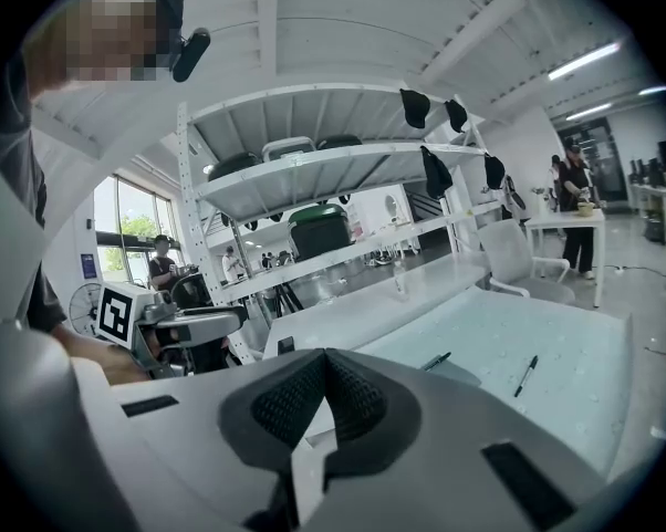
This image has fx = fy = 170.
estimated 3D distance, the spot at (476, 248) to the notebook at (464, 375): 67 in
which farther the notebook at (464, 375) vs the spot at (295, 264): the spot at (295, 264)
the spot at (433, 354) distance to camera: 18 in
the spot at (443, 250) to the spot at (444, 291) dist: 123 in
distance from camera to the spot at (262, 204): 38 in
